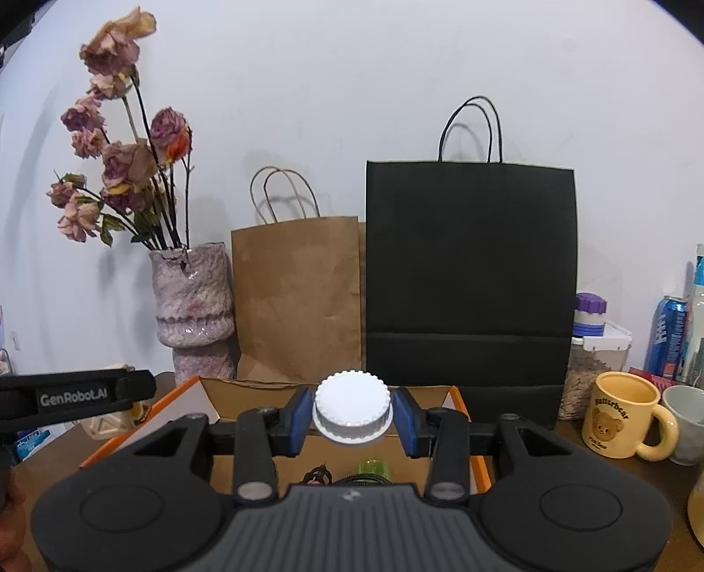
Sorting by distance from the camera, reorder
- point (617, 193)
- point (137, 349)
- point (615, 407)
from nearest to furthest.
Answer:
1. point (615, 407)
2. point (617, 193)
3. point (137, 349)

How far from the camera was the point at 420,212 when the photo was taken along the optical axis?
346 millimetres

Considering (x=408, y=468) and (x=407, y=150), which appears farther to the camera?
(x=407, y=150)

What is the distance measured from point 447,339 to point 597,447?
0.784 ft

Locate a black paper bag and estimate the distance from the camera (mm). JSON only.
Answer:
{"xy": [469, 273], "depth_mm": 347}

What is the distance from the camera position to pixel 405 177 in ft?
1.123

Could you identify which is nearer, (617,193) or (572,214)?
(572,214)

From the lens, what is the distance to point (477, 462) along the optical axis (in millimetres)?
219

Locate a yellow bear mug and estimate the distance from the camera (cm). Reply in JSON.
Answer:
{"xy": [625, 416], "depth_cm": 25.9}

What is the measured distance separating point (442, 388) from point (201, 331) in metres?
0.339

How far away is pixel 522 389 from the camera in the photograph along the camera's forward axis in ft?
1.168

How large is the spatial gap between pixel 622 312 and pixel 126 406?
0.628 meters

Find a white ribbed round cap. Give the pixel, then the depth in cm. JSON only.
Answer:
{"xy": [352, 409], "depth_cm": 13.7}

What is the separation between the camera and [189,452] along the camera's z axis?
68mm

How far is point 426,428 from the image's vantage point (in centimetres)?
9.8

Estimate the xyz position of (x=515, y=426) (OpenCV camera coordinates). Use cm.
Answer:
(4.6, 3.1, 8.2)

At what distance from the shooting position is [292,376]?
0.460m

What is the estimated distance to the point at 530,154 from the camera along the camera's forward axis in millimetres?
389

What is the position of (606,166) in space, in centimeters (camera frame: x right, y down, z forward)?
(40.0, -24.0, 36.1)

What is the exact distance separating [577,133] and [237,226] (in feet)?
1.894
